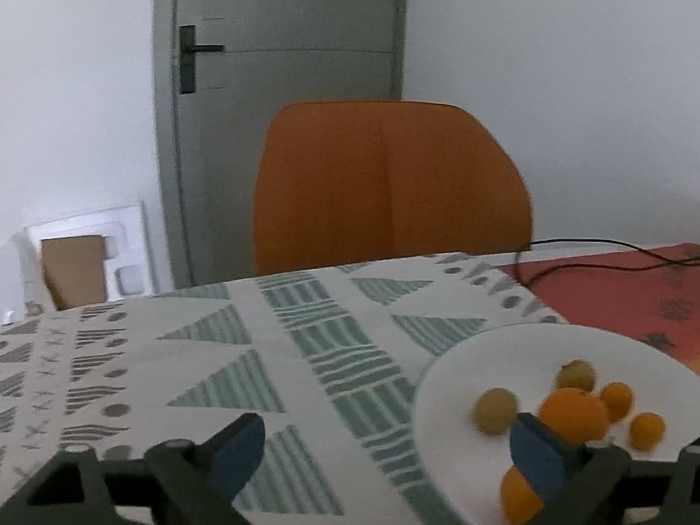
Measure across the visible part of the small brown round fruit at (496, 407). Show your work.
Real size ≈ 2.9 cm
Edges: (484, 433), (506, 389)
Apparent size = sqrt((506 - 484)^2 + (433 - 389)^2) = 49 px
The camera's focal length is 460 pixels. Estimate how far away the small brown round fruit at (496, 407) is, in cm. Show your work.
Depth = focal length * real size / apparent size = 460 * 2.9 / 49 = 27.2 cm
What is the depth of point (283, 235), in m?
0.612
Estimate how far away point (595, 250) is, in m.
0.593
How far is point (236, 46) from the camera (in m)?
1.291
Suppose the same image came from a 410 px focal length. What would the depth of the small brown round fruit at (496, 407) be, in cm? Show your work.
Depth = focal length * real size / apparent size = 410 * 2.9 / 49 = 24.3 cm
